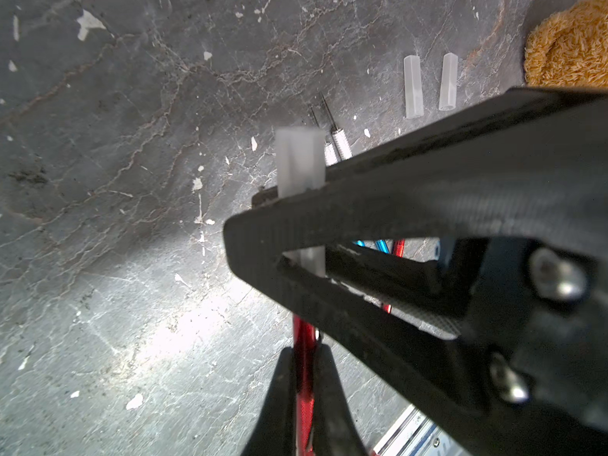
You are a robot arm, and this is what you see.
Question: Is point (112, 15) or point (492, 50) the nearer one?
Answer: Point (112, 15).

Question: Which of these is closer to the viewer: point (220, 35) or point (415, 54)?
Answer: Point (220, 35).

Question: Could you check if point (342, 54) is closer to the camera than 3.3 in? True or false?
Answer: False.

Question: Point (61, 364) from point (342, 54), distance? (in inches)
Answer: 8.4 in.

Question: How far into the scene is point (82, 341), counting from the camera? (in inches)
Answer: 4.9 in.

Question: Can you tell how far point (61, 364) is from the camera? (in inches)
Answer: 4.8 in.

